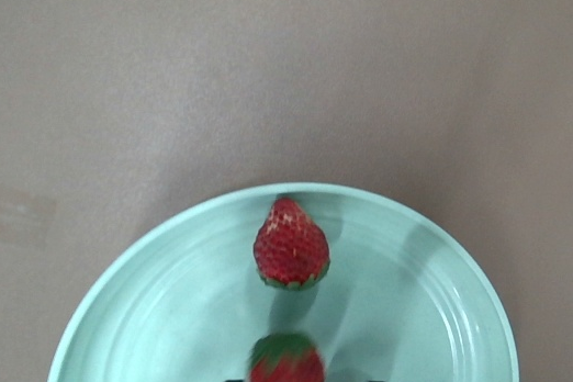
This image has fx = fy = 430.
the red strawberry located at (290, 248) width estimate (cm) = 3
the red strawberry located at (290, 248)-the pale mint-green plate closer to camera = red strawberry
